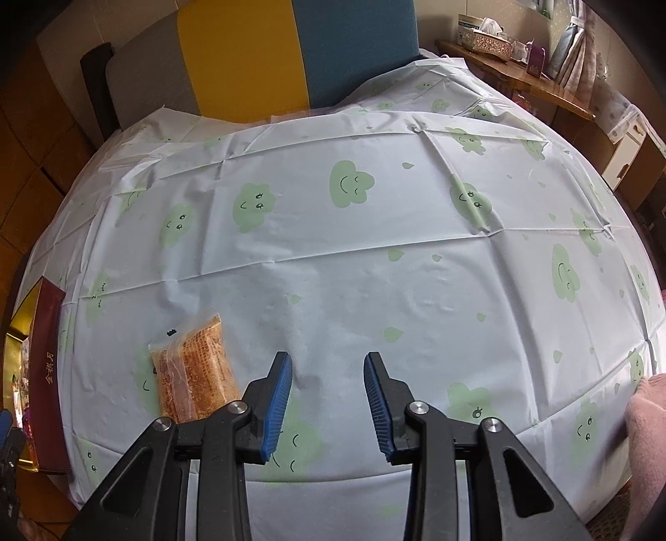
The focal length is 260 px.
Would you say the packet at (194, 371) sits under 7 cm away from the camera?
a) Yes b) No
b
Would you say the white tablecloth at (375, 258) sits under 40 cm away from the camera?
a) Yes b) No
a
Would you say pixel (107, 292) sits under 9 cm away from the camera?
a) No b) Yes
a
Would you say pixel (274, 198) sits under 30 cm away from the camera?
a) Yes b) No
a
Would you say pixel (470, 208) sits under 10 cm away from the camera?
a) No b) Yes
a
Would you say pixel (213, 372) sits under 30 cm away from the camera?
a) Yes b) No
a
